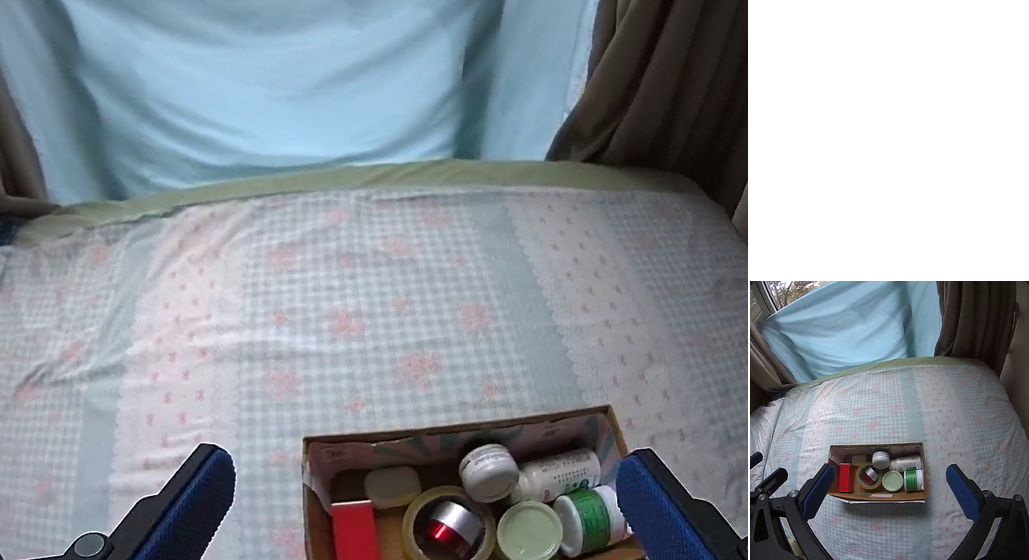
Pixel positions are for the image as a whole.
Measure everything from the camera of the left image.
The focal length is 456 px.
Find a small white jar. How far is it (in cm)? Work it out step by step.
Pixel: (487, 472)
Opposite edges: (464, 490), (514, 458)
Apparent size = √((514 − 464)² + (490 − 458)²) = 59 px
Real size ≈ 5.7 cm
Distance = focal length × real size ÷ apparent size = 456 × 5.7 ÷ 59 = 44.1 cm
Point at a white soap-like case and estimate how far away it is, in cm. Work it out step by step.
Pixel: (391, 485)
Opposite edges: (365, 491), (421, 485)
Apparent size = √((421 − 365)² + (491 − 485)²) = 56 px
Real size ≈ 6.0 cm
Distance = focal length × real size ÷ apparent size = 456 × 6.0 ÷ 56 = 48.9 cm
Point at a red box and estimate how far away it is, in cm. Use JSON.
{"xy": [359, 555], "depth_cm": 39.5}
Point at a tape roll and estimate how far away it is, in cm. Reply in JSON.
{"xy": [421, 552], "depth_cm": 40.3}
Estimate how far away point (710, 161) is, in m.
0.901
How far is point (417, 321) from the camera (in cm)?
60.8
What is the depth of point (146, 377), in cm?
52.6
